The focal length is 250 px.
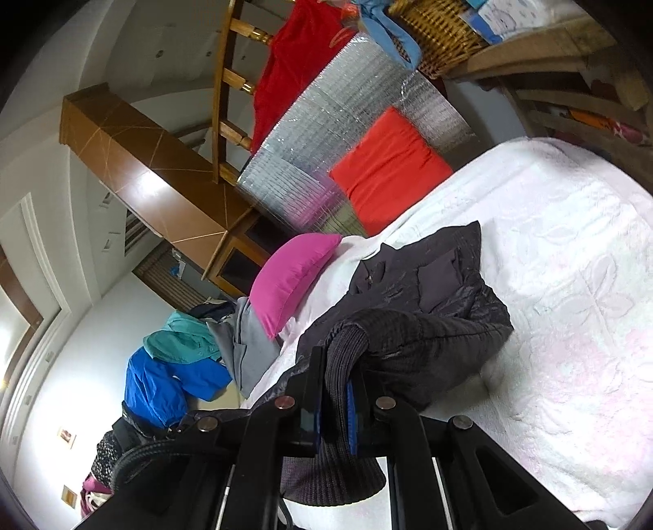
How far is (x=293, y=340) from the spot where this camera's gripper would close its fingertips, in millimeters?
772

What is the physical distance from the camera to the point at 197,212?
3.373 feet

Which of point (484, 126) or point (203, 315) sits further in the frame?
point (203, 315)

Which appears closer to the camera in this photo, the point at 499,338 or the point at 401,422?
the point at 401,422

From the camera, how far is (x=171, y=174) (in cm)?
97.5

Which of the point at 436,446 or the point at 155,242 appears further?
the point at 155,242

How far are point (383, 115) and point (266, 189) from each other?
619 mm

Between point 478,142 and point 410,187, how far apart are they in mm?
374

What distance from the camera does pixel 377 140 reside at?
0.787 m

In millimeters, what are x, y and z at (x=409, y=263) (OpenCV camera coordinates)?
(153, -48, 480)

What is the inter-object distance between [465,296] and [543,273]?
0.122m

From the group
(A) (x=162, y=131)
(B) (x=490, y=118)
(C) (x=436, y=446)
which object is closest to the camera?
(C) (x=436, y=446)

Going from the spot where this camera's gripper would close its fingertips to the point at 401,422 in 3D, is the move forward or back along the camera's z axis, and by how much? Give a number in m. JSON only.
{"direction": "back", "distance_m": 0.059}

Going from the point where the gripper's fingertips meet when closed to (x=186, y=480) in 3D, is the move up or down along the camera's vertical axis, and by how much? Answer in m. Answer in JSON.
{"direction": "down", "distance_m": 0.018}

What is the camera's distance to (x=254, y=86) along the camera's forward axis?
795 mm

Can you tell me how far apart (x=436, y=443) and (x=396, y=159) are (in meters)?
0.863

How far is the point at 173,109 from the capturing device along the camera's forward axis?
180.0cm

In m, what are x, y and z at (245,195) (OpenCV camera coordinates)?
(-0.424, -0.452, 1.125)

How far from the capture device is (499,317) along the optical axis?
261mm

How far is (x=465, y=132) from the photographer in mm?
702

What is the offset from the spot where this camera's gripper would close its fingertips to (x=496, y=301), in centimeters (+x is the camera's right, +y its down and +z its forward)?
(21.4, -1.8, 15.1)

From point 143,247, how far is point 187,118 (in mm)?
2177

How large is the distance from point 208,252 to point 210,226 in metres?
0.167

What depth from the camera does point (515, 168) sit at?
0.394 metres

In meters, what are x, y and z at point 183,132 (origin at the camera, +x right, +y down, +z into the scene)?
(-1.834, -1.900, 2.252)

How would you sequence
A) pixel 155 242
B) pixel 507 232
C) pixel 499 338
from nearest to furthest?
pixel 499 338, pixel 507 232, pixel 155 242

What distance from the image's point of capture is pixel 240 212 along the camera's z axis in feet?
3.807
